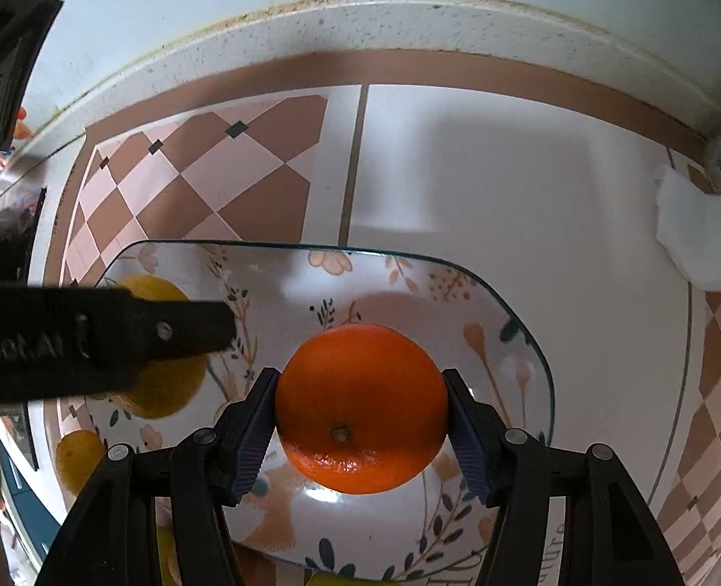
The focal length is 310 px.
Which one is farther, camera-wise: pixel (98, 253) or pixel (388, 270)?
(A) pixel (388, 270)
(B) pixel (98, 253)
(B)
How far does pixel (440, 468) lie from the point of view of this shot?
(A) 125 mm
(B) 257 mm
(A)
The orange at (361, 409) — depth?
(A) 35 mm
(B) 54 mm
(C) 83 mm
(C)
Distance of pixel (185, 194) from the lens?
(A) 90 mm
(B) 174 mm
(B)
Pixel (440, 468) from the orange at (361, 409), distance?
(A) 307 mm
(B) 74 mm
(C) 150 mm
(B)
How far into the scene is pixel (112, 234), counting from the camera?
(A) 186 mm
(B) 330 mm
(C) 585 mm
(A)
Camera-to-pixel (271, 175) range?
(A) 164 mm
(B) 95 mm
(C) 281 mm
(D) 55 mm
(A)
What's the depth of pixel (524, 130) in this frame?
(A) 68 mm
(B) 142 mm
(B)
